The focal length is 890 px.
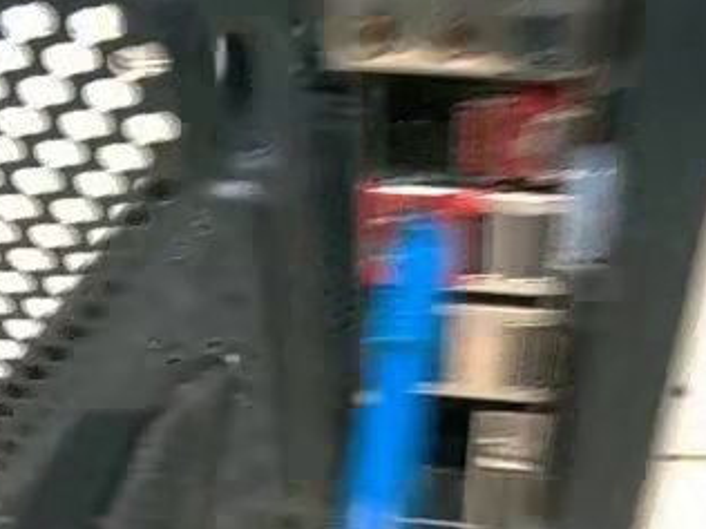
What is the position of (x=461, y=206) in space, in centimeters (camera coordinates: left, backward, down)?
(-1.8, -14.8, -1.0)

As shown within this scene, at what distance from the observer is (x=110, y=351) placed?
0.172 m

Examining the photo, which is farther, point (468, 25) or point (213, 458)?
point (468, 25)

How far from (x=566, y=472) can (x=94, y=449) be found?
0.404ft

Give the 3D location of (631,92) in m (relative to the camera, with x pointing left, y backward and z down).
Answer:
(-0.043, -0.133, -0.026)

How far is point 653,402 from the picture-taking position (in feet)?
0.543

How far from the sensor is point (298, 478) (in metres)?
0.186

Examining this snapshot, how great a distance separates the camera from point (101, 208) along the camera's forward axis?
15.4 cm

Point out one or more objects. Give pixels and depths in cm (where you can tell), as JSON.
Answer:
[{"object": "black computer tower", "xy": [10, 213], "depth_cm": 15.7}, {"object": "blue ethernet cable", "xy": [389, 438]}]

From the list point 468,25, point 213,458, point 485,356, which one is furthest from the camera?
point 485,356

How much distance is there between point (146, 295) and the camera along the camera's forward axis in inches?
6.43

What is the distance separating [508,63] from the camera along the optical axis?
0.133 meters

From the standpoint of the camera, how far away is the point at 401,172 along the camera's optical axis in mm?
147

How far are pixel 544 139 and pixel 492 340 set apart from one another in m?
0.041

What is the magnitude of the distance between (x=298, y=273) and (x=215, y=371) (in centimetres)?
5.8

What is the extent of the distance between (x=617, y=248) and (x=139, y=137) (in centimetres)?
8.1

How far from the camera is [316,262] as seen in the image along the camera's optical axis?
0.156 meters
